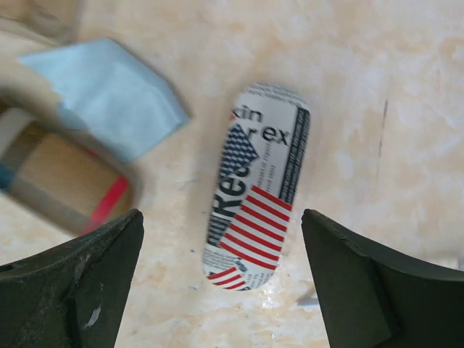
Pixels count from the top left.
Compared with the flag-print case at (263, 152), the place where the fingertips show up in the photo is lower.
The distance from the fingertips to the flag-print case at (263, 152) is 6.7 centimeters.
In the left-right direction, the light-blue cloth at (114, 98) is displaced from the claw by 8.9 centimeters left.
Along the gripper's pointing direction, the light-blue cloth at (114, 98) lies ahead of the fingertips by 11.2 centimeters.
